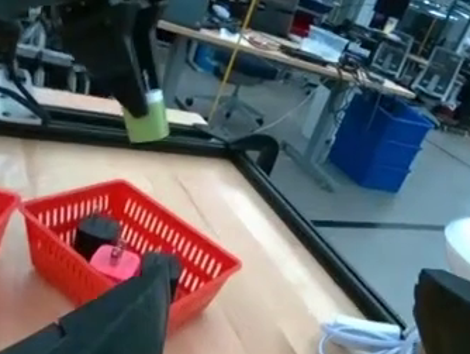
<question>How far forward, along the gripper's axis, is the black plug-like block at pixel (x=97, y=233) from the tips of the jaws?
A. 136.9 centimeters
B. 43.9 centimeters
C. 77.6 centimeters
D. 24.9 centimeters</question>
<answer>D</answer>
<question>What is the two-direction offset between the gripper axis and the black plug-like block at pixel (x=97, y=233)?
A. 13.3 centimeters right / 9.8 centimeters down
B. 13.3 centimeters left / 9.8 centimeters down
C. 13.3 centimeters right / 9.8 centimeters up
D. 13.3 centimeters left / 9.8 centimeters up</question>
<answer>B</answer>
